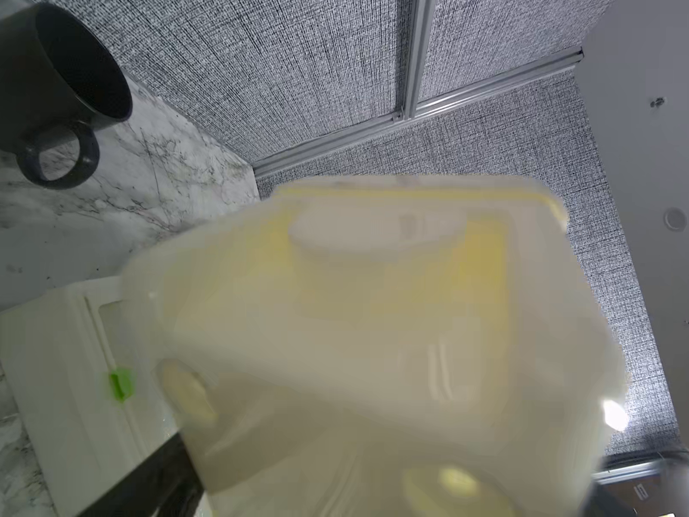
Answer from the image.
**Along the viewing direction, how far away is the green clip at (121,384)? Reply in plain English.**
That's 217 millimetres.

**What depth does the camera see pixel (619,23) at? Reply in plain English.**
658 millimetres, roughly.

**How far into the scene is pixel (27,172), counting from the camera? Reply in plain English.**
251 millimetres from the camera.

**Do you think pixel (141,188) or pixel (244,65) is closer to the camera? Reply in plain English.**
Pixel (141,188) is nearer the lens.

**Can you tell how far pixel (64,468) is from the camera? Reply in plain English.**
Roughly 232 millimetres from the viewpoint.

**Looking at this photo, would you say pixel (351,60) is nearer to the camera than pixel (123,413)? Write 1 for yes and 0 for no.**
0

